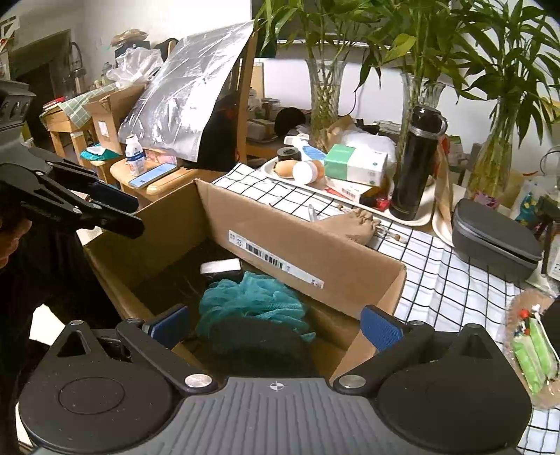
How far off is the black flask near x=417, y=161 from whoever took this picture?
Close to 440 mm.

I wonder if the open cardboard box near x=287, y=231 is further away from the camera than the grey zip case near x=494, y=238.
no

How far is the phone near x=152, y=175 from me, looking through this camera?
Estimated at 745 mm.

Kindly provide the distance between the grey zip case near x=494, y=238 and the black flask near x=417, y=161.
Close to 210 mm.

